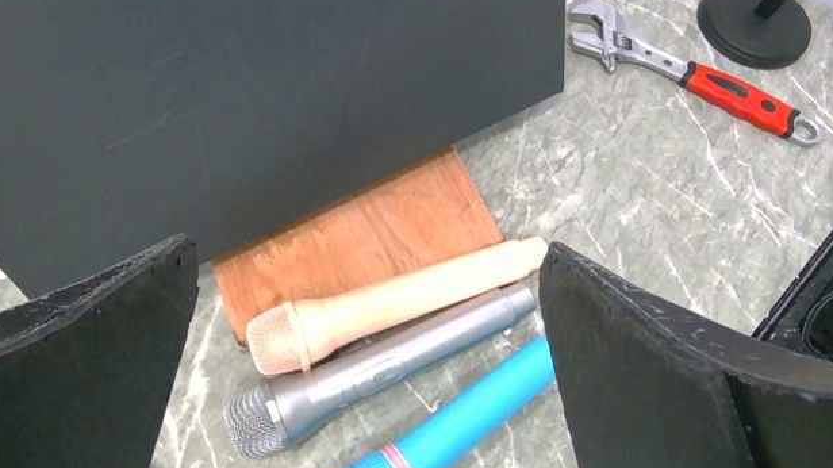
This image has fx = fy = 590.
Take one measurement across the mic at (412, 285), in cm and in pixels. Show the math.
Real size ≈ 21.6 cm
Endpoints: (252, 355), (519, 240)
Size in pixels = √((519 − 252)² + (355 − 240)²) = 291 px
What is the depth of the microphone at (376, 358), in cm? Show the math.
Real size ≈ 21.9 cm
Endpoints: (231, 439), (507, 287)
Size in pixels = √((507 − 231)² + (439 − 287)²) = 315 px
Depth = focal length × real size ÷ size in pixels = 590 × 21.9 ÷ 315 = 41.0 cm
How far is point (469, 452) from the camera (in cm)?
41.1
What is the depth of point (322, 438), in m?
0.411
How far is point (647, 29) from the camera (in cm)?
59.4
